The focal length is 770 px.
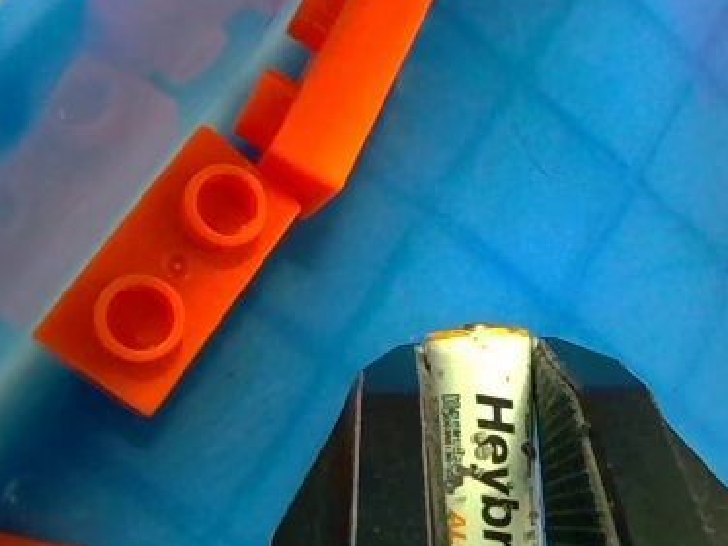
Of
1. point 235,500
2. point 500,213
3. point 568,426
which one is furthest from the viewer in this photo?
point 500,213

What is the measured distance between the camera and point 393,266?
0.115 metres

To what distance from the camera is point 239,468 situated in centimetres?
10.1

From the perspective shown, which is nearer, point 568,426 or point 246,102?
point 568,426

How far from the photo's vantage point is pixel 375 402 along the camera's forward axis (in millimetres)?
86

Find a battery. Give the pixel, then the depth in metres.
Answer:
[488, 515], 0.092 metres

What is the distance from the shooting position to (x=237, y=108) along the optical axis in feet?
0.360

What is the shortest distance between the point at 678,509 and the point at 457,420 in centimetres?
3.4

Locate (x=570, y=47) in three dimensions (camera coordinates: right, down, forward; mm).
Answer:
(35, -38, 134)

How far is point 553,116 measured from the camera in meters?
0.130

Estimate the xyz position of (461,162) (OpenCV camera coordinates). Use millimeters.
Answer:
(15, -17, 122)

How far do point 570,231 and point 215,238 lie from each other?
0.063 metres

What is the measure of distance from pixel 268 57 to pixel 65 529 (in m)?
0.069

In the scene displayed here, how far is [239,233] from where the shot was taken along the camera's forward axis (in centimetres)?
9.3

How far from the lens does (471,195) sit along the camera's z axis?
0.122 meters

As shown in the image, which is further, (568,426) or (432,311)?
(432,311)

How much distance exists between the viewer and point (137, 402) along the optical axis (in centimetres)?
8.7

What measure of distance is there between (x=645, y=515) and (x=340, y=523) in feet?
0.085
